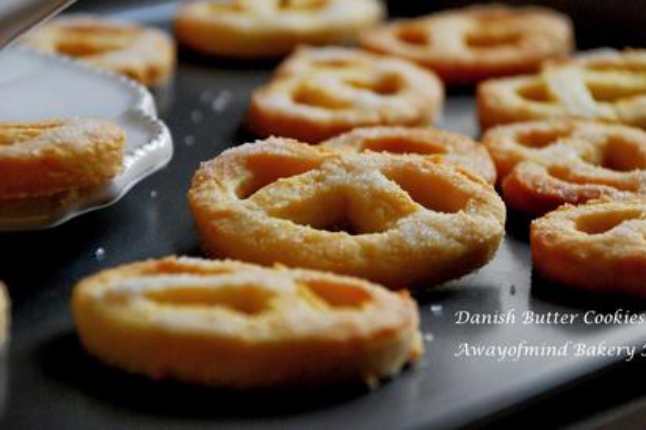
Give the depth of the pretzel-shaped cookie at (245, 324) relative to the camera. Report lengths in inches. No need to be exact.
It's about 13 inches away.
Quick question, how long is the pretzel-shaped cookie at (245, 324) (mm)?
That's around 58 millimetres.
